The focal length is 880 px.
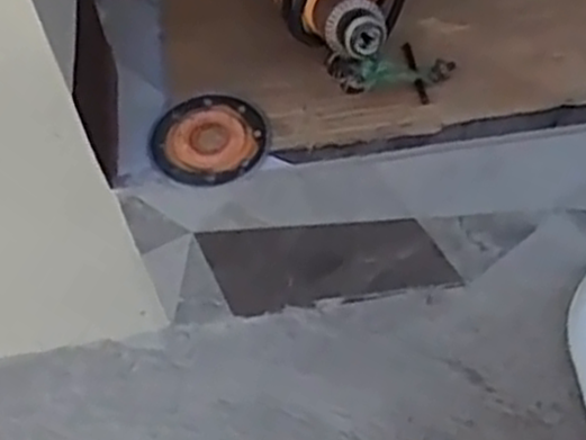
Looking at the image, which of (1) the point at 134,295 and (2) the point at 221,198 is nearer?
(2) the point at 221,198

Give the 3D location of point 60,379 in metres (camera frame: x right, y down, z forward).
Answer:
(-0.198, 0.136, 0.765)

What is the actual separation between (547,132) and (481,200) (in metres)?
0.085

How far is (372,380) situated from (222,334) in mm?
139

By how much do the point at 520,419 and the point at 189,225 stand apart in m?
0.314

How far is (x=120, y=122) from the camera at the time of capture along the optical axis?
2.193ft

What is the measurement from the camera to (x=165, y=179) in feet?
2.039

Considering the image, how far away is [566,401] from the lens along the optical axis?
72.4 cm

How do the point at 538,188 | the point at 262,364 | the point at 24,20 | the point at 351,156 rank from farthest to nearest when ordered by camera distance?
the point at 262,364 → the point at 538,188 → the point at 351,156 → the point at 24,20

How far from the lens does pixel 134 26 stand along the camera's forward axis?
2.331 feet

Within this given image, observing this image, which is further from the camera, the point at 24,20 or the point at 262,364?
the point at 262,364

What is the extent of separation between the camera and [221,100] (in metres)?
0.651

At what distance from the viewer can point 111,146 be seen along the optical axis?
65.0 centimetres

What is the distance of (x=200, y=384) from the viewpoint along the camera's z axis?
2.488 feet

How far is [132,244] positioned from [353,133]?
0.190 meters

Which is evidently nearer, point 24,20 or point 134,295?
point 24,20

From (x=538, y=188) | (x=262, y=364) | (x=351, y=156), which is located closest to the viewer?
(x=351, y=156)

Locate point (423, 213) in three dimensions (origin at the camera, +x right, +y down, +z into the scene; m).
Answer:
(0.103, -0.005, 0.688)

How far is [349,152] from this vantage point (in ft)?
2.027

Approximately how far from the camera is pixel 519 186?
675 millimetres

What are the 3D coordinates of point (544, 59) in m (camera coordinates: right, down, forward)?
(0.191, -0.122, 0.653)

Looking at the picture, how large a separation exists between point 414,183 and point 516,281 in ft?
0.653

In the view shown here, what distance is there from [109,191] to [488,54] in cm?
30.2
